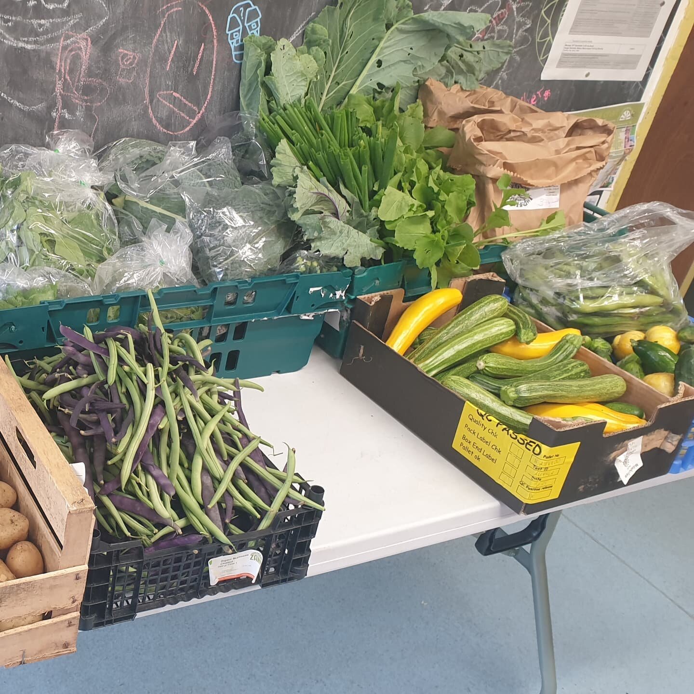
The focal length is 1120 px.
> Say the depth of the clear plastic bag at pixel 163,180. Measure in cm. Answer in JSON.
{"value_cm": 203}
> What's the distance to the brown paper bag at pixel 519,152 from the camera position (cm)? Answer in JSON.
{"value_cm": 224}
> How far into the scene is the black plastic crate at pixel 188,567, counting from the camera (cm)? Answer in JSON.
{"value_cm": 152}
> Next: point 1,587 or point 334,589, which is closer to the camera? Answer in JSON.
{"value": "point 1,587"}
> Point 380,488 — depth (cm)? Answer in JSON.
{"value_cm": 180}
> What's the spatial distance between point 334,589 and the black plastic crate at pixel 188,567 (cm)? Answer in JSON.
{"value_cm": 112}
